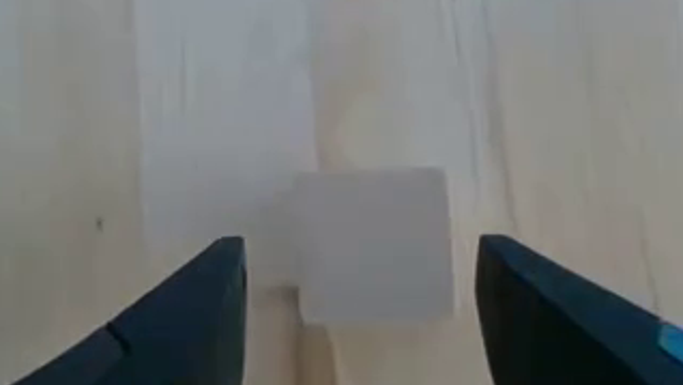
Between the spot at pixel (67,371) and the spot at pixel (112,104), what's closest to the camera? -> Looks like the spot at pixel (67,371).
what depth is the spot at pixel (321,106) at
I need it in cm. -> The camera is 16.1 centimetres from the spot at pixel (321,106).
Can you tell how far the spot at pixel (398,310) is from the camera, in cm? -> Depth: 15.1 centimetres.
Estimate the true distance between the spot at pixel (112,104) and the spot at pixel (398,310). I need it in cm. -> Approximately 8.2 centimetres.
